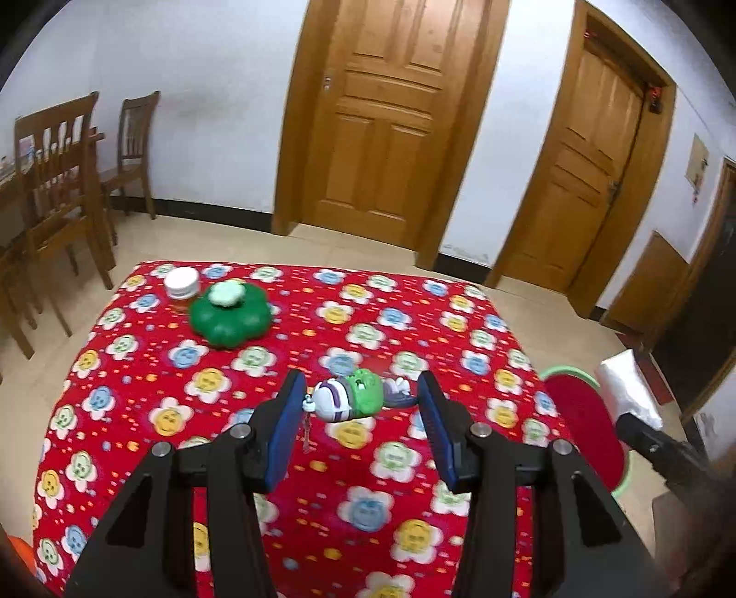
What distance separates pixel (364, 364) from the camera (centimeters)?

I'd estimate 28.1 cm.

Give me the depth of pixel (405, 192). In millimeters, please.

1570 mm from the camera.

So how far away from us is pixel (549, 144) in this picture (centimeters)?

Estimated at 106.9 cm.

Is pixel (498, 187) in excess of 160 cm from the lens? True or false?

False

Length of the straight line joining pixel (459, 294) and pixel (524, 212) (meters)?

About 1.264 m.

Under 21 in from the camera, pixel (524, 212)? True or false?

False

